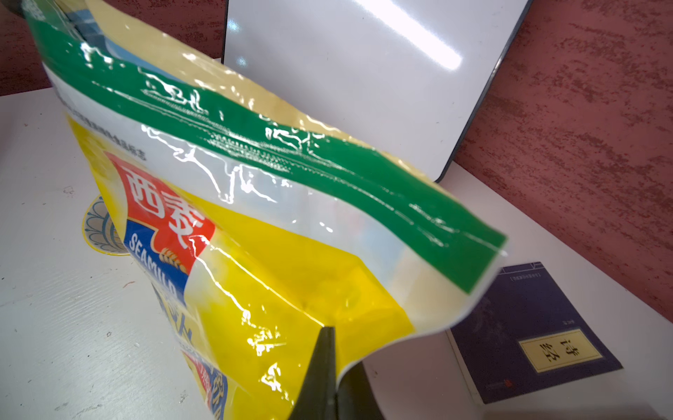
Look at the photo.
Along the viewing direction, how far away is the spot at pixel (537,106)? No need to be exact.
0.37m.
Determine the distance from the spot at pixel (462,401) to the spot at pixel (515,375). No need to be exact.
0.07m.
Let me know the depth of the spot at pixel (555,351). No need to be exact.
0.28m.
How far does the spot at pixel (473,162) lie from the point of view of this shot? No need to be exact.
0.48m.
How far is the spot at pixel (515,375) from me, looking through this camera? No need to be exact.
0.26m.
